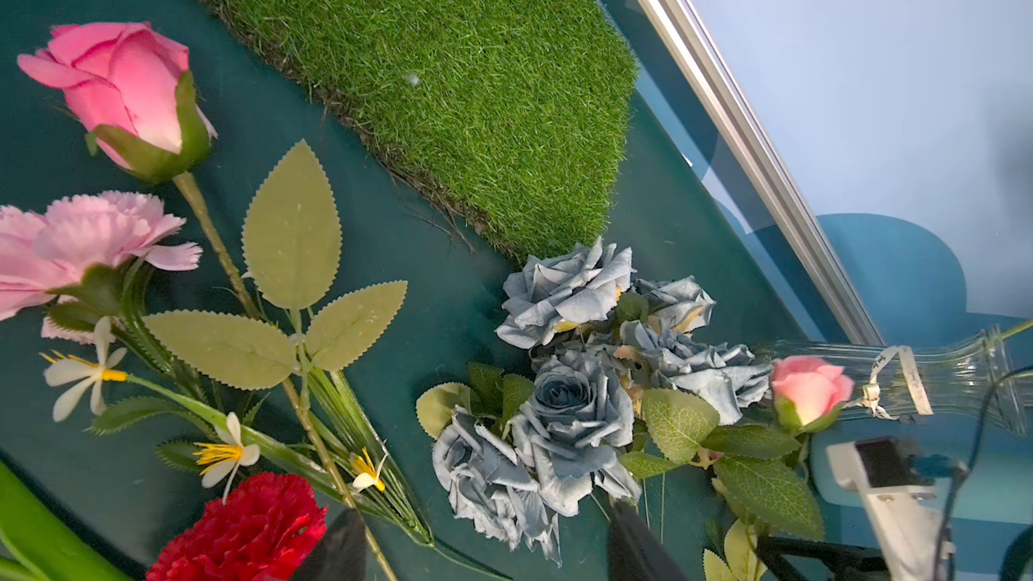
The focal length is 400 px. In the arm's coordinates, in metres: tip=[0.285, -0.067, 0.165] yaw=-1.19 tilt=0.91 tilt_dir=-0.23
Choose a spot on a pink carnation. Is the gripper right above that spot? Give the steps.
Pink carnation: pixel (40, 252)
Going straight down, the gripper lands at: (325, 442)
Offset right in the picture ≈ -0.104 m
Offset up in the picture ≈ 0.065 m
Picture right, in the arm's axes = (cos(yaw), sin(yaw)) = (cos(-1.19), sin(-1.19)) = (0.372, -0.928)
Picture up, in the arm's axes = (-sin(yaw), cos(yaw)) = (0.928, 0.372)
Move = offset right · picture right + offset up · picture up = -0.104 · (0.372, -0.928) + 0.065 · (0.928, 0.372) = (0.022, 0.121) m
New position = tip + move = (0.285, -0.067) + (0.022, 0.121) = (0.307, 0.054) m
Length of the move = √(0.022² + 0.121²) = 0.123 m
Lined up (within 0.02 m)? 0.123 ≥ 0.02, so no
